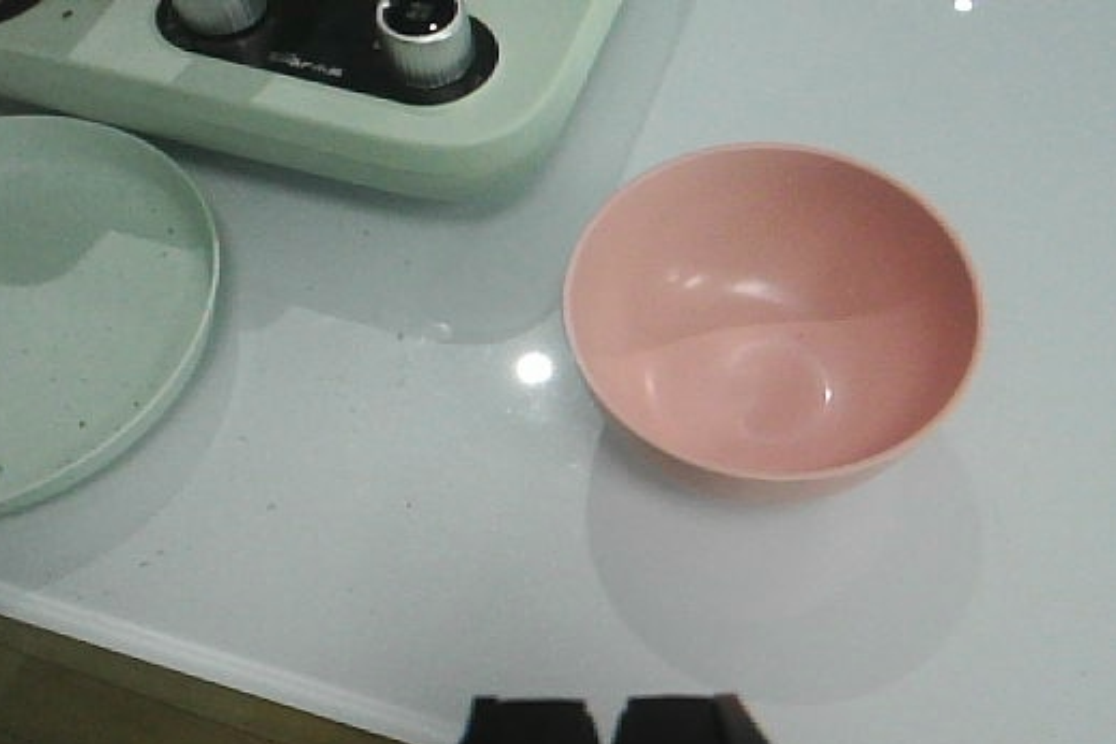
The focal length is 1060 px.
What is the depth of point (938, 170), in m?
0.442
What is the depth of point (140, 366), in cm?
39.6
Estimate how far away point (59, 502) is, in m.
0.377
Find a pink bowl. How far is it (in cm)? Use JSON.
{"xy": [773, 306], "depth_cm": 39.1}
